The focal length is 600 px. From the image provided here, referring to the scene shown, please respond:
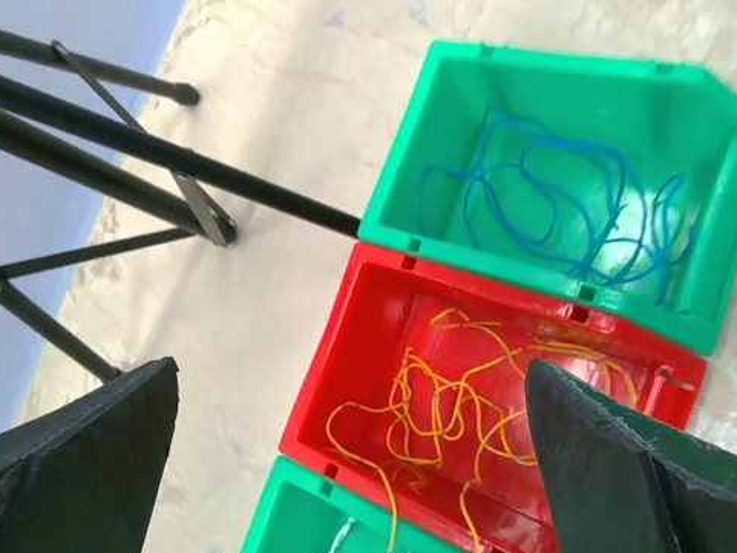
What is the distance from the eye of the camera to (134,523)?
0.404ft

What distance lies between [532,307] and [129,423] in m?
0.199

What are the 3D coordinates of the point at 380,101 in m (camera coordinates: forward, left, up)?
(0.433, -0.009, 0.127)

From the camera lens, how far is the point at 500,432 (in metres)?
0.337

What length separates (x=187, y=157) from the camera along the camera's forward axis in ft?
0.960

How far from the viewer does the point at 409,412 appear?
0.364 metres

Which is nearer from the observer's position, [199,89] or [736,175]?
[736,175]

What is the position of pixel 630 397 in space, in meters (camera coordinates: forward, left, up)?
(0.302, -0.134, -0.062)

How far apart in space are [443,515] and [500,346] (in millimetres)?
111

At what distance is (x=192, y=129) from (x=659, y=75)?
374mm

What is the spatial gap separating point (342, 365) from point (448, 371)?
72mm

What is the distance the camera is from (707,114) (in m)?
0.279

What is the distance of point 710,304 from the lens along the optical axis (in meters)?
0.278

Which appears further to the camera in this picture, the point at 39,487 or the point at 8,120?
the point at 8,120

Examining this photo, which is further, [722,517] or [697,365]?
[697,365]

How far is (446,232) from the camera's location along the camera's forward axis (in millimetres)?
382

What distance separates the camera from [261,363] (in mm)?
425

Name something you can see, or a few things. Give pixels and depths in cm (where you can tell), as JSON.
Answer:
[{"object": "blue cable", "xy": [556, 201]}, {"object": "red bin", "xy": [327, 400], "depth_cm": 32.2}]
